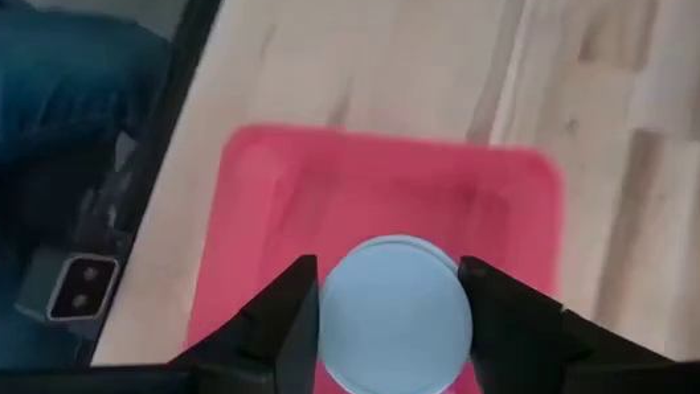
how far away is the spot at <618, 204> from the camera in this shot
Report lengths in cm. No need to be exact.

About 27 cm

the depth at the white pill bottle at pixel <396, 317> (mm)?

About 90 mm

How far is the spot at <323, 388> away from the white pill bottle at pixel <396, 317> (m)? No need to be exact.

About 0.21 m

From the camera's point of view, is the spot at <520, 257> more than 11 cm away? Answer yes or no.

Yes

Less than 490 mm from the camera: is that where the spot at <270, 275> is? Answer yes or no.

Yes

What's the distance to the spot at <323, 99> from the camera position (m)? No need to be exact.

About 0.31 m

